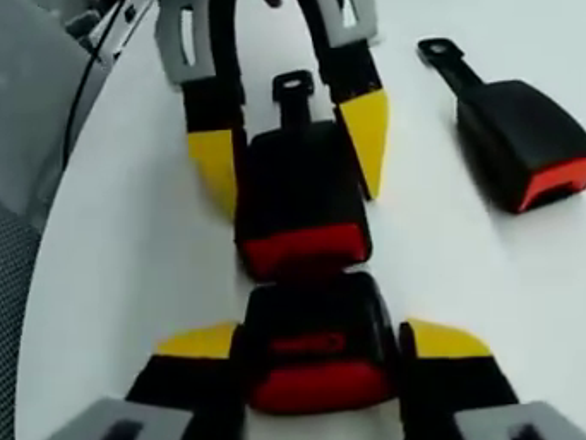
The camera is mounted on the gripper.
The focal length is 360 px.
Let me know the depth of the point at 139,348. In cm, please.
Roughly 14.4 cm.
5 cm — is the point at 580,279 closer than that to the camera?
nope
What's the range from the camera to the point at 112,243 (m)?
Somewhere near 0.182 m.
